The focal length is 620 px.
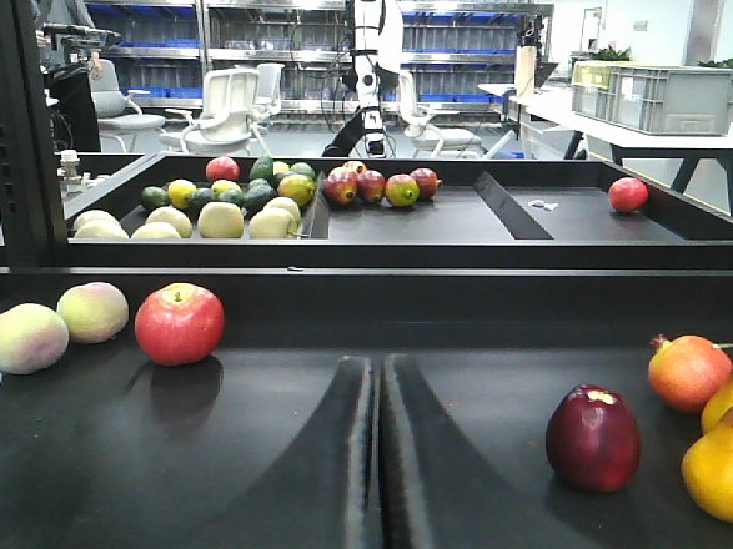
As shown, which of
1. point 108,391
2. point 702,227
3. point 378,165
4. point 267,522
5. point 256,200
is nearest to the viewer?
point 267,522

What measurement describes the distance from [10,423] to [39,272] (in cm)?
26.5

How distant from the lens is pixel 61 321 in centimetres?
72.5

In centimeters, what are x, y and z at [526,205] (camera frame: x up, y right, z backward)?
(16.4, 37.8, -145.4)

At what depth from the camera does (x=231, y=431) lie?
623 mm

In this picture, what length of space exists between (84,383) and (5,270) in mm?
246

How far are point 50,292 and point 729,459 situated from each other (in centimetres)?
79.5

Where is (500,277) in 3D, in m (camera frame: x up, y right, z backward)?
(-0.004, 0.182, -0.844)

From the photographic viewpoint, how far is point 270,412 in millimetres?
654

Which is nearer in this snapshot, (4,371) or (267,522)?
(267,522)

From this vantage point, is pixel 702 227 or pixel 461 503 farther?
pixel 702 227

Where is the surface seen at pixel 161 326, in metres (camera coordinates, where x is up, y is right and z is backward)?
(-0.058, -0.229, -0.698)

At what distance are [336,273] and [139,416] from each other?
0.307 metres

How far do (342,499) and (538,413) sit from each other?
623 mm

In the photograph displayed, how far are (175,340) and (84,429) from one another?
0.129 metres

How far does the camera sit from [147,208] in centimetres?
132.3

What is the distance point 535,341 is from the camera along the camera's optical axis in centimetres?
81.2

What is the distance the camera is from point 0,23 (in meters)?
0.747

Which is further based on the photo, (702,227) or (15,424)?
(702,227)

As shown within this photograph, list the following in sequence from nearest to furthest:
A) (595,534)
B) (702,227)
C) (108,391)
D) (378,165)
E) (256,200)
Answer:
(595,534), (108,391), (702,227), (256,200), (378,165)

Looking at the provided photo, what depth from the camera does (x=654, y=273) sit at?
855 mm

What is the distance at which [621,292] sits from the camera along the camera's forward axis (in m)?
0.856

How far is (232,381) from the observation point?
71.2cm
